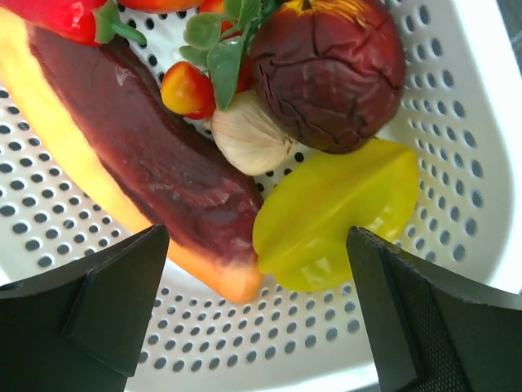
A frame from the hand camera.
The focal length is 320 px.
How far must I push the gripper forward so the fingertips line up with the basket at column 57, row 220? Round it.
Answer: 3 cm.
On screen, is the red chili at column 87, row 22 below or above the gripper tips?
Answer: Above.
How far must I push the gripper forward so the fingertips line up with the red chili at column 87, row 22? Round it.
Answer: 9 cm.
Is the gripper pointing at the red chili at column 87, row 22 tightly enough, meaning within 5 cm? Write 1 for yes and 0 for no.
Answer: 0
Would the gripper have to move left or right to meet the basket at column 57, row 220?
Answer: Left.
